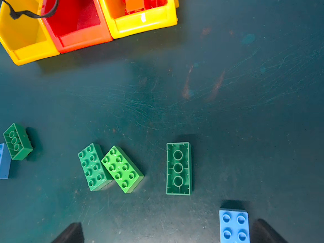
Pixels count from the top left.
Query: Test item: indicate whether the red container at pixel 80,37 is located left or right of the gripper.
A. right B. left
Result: B.
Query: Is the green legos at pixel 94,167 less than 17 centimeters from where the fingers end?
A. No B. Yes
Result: A.
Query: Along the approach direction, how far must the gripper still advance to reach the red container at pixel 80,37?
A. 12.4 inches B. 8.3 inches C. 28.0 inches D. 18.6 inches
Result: A.
